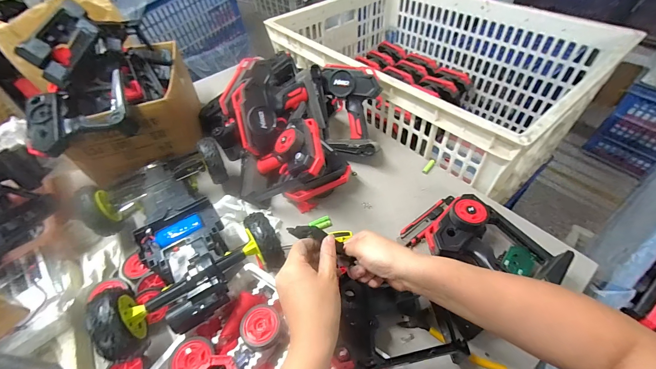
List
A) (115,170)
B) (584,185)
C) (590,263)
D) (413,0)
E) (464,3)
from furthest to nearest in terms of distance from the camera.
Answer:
(584,185) → (413,0) → (464,3) → (115,170) → (590,263)

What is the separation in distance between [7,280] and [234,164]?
0.418 m

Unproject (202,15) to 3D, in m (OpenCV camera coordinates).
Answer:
(-0.740, -0.994, 1.683)

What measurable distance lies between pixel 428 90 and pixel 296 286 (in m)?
0.977

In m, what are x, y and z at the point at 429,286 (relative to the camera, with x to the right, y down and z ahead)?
(0.115, 0.115, 0.323)

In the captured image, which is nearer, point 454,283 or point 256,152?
point 454,283

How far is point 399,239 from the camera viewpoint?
0.522 meters

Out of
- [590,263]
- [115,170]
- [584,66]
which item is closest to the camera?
[590,263]

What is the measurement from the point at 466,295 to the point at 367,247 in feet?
0.387

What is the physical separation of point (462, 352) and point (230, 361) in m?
0.300

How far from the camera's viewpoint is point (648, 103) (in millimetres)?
1354

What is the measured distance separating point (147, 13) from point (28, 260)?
58.08 inches

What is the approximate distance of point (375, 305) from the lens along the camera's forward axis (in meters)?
0.414

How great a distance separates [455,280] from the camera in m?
0.314

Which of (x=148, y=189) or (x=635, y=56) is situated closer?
(x=148, y=189)

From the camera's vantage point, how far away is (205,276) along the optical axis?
0.395 metres

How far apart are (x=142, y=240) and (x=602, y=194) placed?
6.577 feet

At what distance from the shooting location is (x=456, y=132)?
0.582 meters

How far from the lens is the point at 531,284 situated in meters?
0.307

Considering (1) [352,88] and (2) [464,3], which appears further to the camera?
(2) [464,3]

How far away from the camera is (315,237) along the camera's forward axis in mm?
354

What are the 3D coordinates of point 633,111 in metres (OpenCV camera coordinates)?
(1.502, -0.360, 1.403)

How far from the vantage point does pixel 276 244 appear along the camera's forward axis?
0.412 metres
